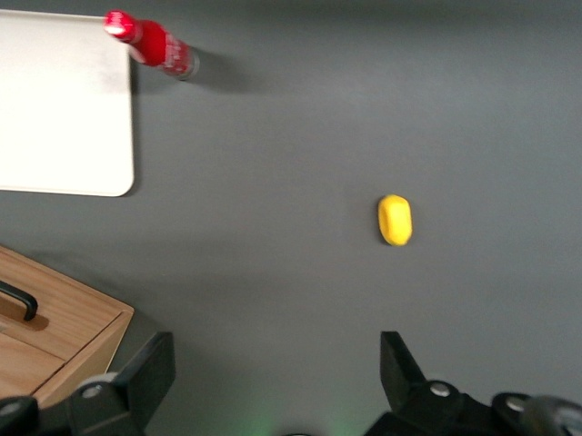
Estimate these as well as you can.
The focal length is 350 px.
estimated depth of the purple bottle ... Not in frame
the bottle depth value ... 15.7 inches
